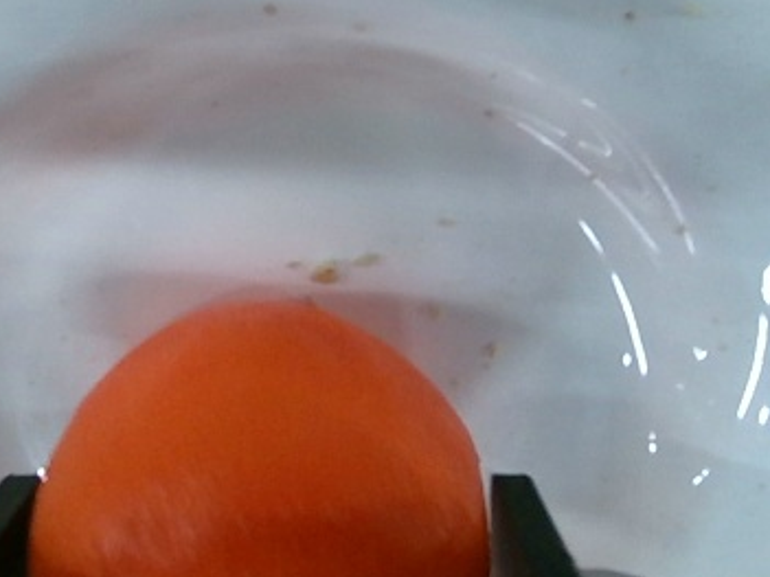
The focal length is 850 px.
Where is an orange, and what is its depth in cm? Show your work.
Pixel: (253, 437)
Opposite edges: (38, 498), (483, 498)
Span in pixels = 483 − 38 = 445 px
True span ≈ 6.7 cm
Distance from the camera = focal length × true span / span in pixels = 850 × 6.7 / 445 = 12.8 cm
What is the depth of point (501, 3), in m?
0.124
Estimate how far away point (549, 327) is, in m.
0.164
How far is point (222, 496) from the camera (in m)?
0.114
